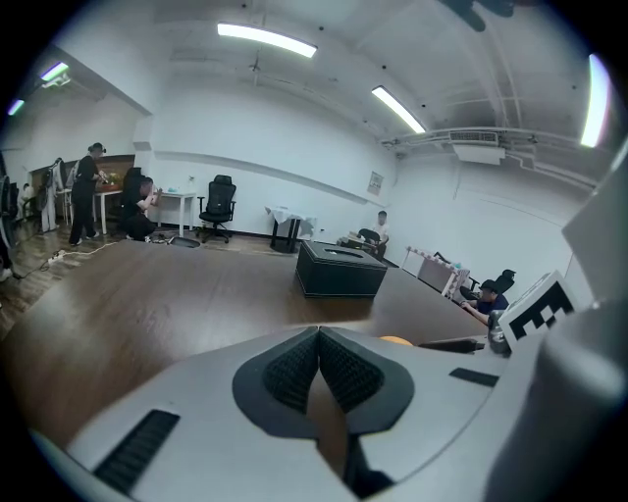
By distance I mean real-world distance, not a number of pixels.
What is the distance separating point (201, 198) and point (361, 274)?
2.936 metres

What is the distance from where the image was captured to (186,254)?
1.178 feet

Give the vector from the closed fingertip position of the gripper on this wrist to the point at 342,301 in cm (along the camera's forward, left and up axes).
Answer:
(25.3, -5.7, -7.2)

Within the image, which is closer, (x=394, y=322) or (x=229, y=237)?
(x=394, y=322)

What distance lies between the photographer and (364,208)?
4.024 meters

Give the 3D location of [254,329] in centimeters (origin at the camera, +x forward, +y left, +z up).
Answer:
(22.0, 10.4, -12.9)

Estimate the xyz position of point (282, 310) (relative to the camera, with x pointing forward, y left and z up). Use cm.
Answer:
(28.3, 7.1, -11.7)

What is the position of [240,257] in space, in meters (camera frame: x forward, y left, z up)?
(0.443, 0.243, -0.016)

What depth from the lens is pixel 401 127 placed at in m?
2.559

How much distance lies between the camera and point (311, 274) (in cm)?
32.2

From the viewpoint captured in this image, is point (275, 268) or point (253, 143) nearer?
point (275, 268)

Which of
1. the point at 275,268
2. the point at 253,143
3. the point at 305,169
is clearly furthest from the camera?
the point at 305,169

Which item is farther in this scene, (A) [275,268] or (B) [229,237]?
(B) [229,237]

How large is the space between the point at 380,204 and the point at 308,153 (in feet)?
8.236

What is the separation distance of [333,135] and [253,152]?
1.802 m

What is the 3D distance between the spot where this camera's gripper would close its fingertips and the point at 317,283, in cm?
22.5

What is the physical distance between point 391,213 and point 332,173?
6.966ft

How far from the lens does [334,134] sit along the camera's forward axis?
287.4 centimetres

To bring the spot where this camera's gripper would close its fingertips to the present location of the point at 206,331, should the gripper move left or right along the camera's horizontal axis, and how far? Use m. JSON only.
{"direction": "left", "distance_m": 0.180}

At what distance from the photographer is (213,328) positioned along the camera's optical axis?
7.59 inches

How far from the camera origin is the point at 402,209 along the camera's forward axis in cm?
371.1

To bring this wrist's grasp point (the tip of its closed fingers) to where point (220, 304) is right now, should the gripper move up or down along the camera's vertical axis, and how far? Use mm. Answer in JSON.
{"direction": "down", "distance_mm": 47}

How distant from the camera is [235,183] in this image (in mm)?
2628

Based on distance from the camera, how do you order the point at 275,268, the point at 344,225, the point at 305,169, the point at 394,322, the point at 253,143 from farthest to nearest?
the point at 344,225, the point at 305,169, the point at 253,143, the point at 275,268, the point at 394,322

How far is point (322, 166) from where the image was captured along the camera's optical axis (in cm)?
310.1

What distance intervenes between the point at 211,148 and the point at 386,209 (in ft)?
15.321

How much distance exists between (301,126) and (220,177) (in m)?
1.973
